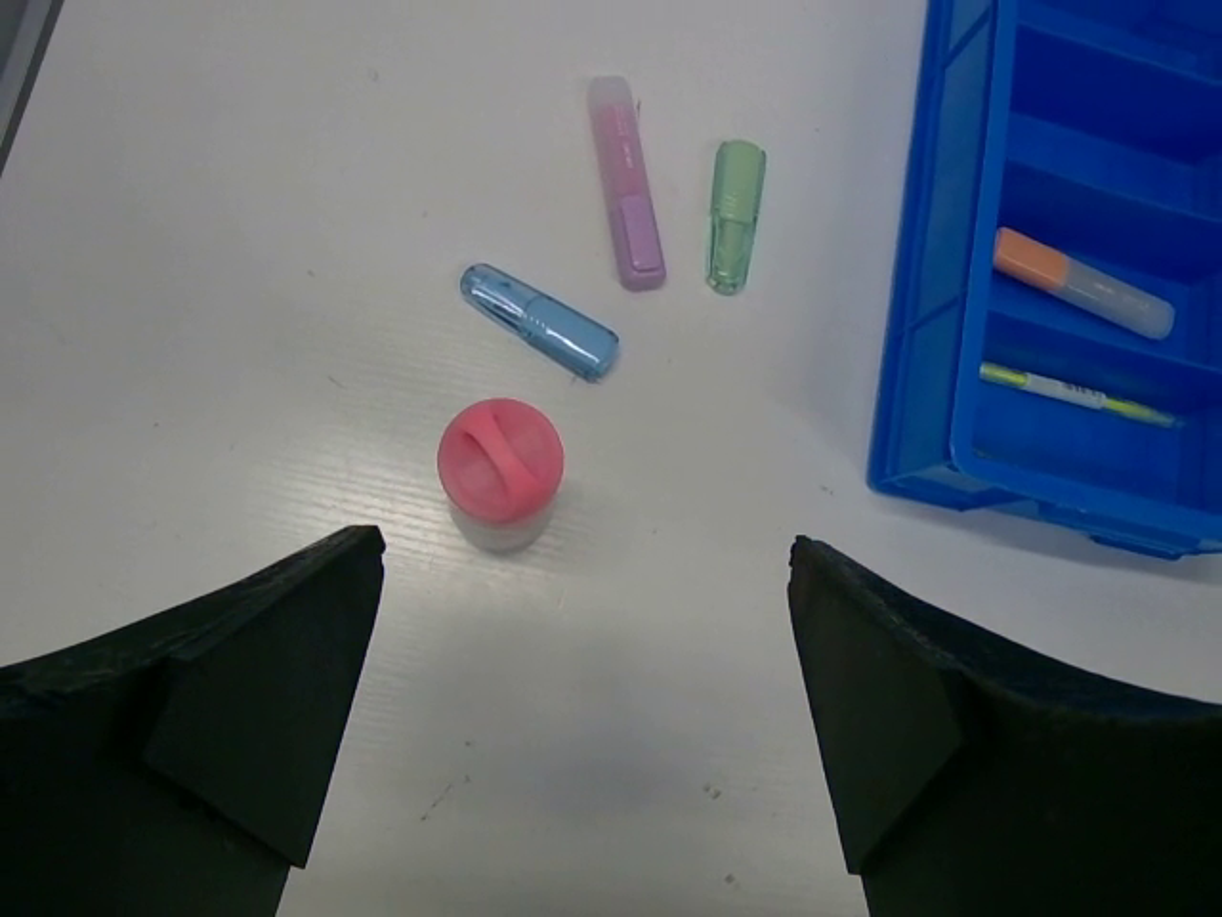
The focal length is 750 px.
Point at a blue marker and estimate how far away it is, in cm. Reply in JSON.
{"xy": [541, 319], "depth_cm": 36.8}
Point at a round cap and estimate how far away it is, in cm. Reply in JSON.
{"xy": [499, 453], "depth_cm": 23.8}
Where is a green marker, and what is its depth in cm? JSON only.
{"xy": [739, 161], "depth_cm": 40.3}
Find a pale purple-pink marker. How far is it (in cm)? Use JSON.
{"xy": [613, 113], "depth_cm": 40.0}
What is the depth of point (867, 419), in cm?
40.1
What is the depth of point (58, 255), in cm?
35.3
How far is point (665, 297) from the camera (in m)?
0.395
